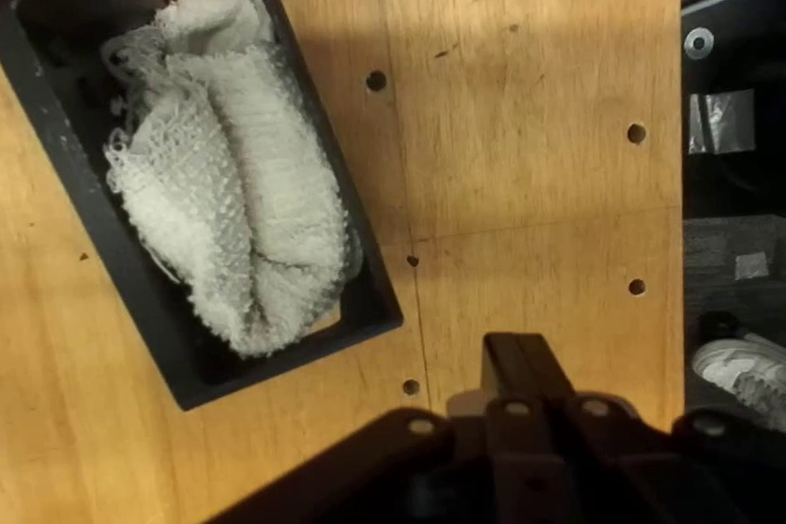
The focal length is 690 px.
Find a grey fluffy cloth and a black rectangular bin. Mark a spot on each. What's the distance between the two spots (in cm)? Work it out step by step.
Grey fluffy cloth: at (220, 176), depth ~ 21.4 cm
Black rectangular bin: at (49, 17), depth ~ 20.8 cm
Difference in the image plane ~ 6.9 cm
Depth difference = 21.4 - 20.8 = 0.6 cm
Straight-line distance = sqrt(difference in the image plane**2 + depth difference**2) = sqrt(6.9**2 + 0.6**2) = 6.9 cm
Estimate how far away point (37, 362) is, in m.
0.35
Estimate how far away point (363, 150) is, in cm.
34.1
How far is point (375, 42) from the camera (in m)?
0.33
